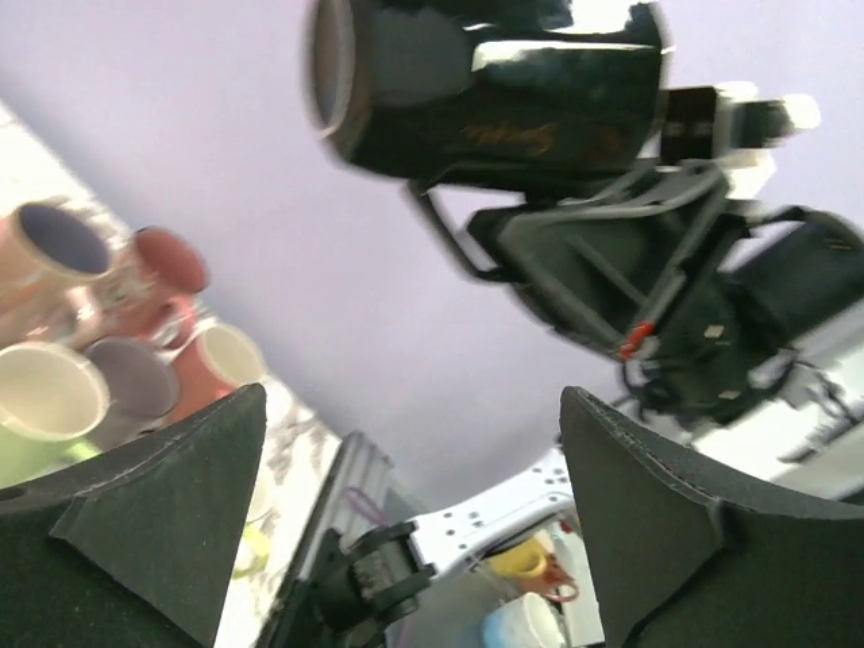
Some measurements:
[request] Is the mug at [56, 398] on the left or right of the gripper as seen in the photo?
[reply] left
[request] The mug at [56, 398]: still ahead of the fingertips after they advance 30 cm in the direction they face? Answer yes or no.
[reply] No.
